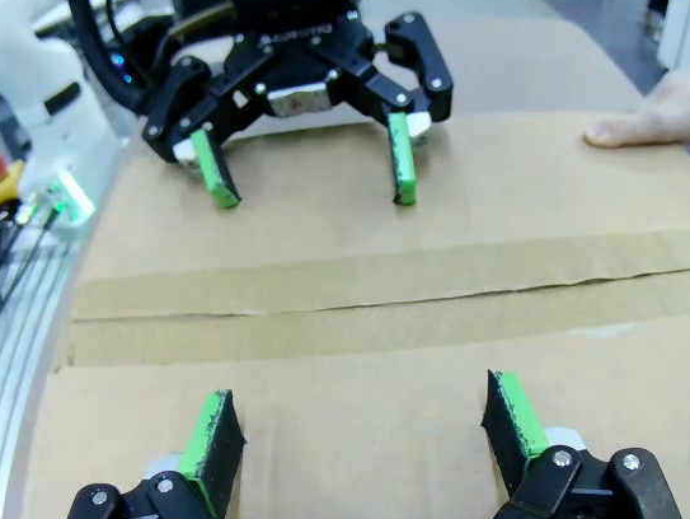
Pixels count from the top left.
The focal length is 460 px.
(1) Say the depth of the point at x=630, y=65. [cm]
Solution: approx. 203.5 cm
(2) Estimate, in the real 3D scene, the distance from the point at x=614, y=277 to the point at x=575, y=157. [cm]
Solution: approx. 8.1 cm
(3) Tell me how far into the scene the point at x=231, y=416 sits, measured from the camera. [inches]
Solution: approx. 5.4 in
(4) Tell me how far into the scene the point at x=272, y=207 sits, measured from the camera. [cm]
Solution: approx. 22.5 cm
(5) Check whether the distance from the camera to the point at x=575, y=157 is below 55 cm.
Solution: yes
